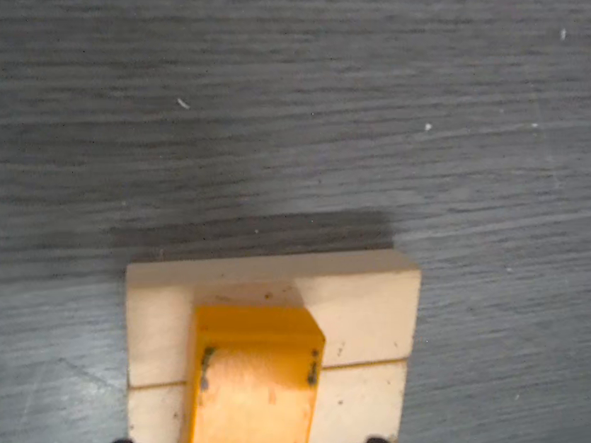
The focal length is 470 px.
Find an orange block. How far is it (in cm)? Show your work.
Location: (258, 348)
Opposite edges: (187, 430), (307, 442)
Span in the image = √((307 − 187)² + (442 − 430)²) = 121 px
Actual span ≈ 2.8 cm
Distance = focal length × actual span / span in the image = 470 × 2.8 / 121 = 10.9 cm
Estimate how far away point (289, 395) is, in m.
0.11
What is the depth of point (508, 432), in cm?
16.4
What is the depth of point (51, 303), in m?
0.12
